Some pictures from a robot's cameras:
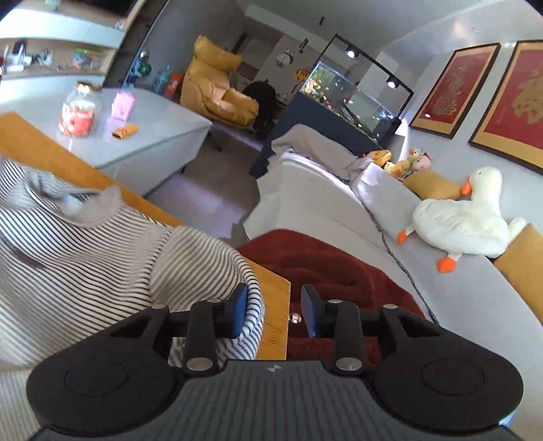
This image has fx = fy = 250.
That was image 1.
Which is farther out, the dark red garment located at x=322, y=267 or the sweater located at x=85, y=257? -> The dark red garment sits farther back.
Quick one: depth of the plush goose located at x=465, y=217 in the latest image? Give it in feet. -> Somewhere near 2.6 ft.
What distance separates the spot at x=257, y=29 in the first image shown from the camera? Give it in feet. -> I'd say 15.2 ft.
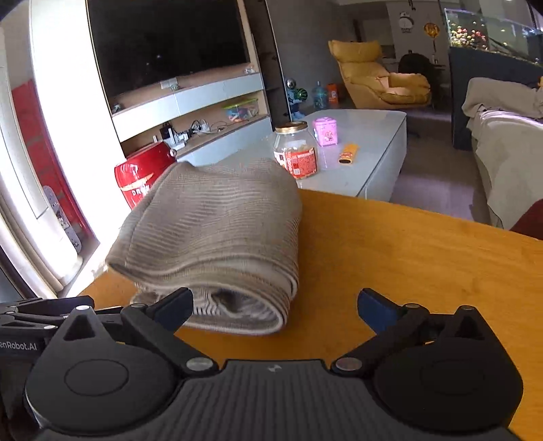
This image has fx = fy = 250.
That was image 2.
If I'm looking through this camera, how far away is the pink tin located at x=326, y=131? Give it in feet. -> Looks like 2.7 ft.
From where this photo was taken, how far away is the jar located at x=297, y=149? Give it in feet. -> Its depth is about 2.1 ft.
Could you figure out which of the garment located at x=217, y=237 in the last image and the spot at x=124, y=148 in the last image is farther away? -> The spot at x=124, y=148 in the last image is further away.
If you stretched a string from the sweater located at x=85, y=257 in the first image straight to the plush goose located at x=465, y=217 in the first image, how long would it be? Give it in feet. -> About 3.6 ft, straight-line.
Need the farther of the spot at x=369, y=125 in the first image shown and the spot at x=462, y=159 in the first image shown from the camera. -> It's the spot at x=369, y=125 in the first image shown.
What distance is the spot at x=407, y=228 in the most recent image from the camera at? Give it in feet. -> Estimated at 0.8 ft.
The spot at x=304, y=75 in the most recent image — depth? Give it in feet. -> About 10.8 ft from the camera.
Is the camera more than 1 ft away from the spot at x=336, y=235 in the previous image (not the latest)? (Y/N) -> Y
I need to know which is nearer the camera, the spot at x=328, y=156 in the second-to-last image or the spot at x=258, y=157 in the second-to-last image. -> The spot at x=328, y=156 in the second-to-last image is the nearer one.
